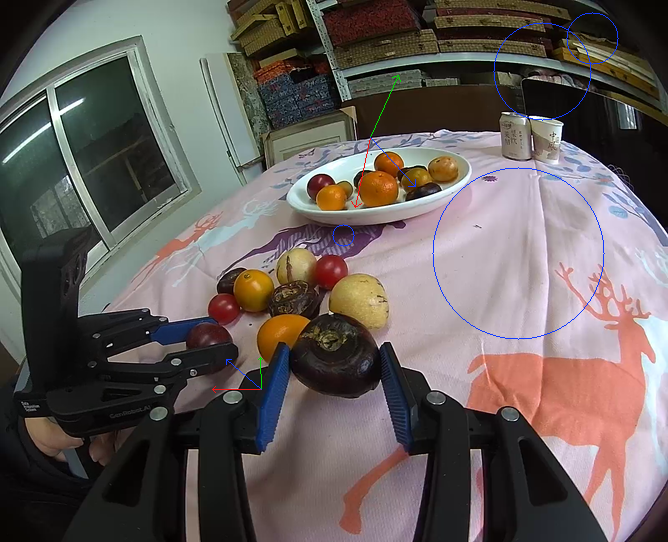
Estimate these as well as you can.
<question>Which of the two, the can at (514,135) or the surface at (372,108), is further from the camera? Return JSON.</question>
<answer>{"result": "surface at (372,108)"}</answer>
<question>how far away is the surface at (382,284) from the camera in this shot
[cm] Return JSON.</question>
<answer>{"result_cm": 21}</answer>
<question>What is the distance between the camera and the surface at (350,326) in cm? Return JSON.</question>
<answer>{"result_cm": 12}</answer>
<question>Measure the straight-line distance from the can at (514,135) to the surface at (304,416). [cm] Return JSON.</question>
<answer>{"result_cm": 52}</answer>
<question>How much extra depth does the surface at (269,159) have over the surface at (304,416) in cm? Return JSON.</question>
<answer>{"result_cm": 134}</answer>
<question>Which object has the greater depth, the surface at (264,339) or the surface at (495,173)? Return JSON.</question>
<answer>{"result": "surface at (495,173)"}</answer>
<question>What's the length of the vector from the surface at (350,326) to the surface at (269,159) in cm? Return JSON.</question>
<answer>{"result_cm": 164}</answer>
